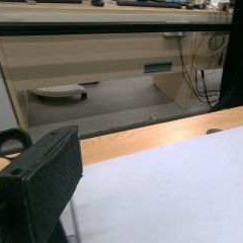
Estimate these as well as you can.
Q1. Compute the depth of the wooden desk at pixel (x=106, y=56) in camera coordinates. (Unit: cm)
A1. 136.8cm.

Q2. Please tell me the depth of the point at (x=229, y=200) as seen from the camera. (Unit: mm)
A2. 286mm.

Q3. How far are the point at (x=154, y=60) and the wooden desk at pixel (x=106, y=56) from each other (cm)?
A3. 32.9cm.

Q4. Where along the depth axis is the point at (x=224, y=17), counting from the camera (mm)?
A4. 1450mm.

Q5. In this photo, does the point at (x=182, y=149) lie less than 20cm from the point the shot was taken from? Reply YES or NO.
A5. NO.

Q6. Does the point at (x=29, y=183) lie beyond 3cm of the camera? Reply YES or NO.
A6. YES.

